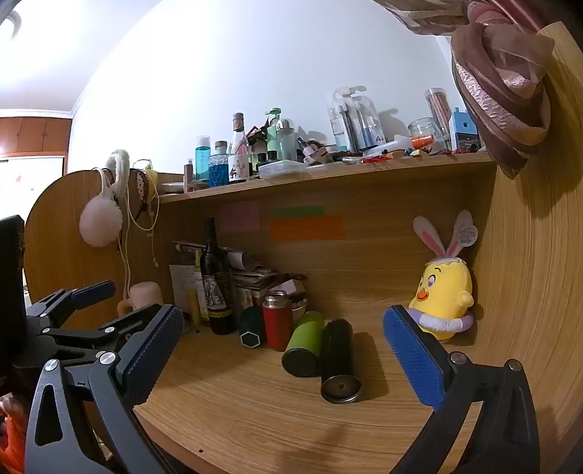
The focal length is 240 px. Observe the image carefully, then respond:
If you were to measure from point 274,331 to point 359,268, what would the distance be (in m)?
0.27

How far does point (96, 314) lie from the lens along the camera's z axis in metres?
0.40

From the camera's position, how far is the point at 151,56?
0.85m

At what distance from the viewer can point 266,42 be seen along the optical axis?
610mm

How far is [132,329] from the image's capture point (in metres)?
0.12

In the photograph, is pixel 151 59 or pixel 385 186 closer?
pixel 385 186

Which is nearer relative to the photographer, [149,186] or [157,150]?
[149,186]

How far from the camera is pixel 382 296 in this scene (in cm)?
57.5

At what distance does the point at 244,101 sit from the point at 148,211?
0.46 meters

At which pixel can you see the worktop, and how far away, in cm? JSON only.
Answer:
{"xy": [271, 415], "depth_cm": 28.0}

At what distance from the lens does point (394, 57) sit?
47.4 cm

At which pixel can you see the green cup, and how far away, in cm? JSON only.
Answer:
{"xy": [305, 349], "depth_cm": 37.3}

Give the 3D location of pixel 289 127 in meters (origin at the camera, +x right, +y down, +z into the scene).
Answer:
(-0.004, -0.253, 0.506)

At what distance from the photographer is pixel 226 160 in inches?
19.71

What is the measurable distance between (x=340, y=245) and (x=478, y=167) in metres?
0.39

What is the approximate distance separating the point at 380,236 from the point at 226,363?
1.519ft

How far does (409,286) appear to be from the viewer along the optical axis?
54.4 centimetres

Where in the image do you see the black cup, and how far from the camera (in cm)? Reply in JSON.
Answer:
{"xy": [338, 364], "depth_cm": 32.3}

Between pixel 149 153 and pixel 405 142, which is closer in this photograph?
pixel 405 142

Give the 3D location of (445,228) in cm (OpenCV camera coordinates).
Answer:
(37.6, -2.3, 48.7)
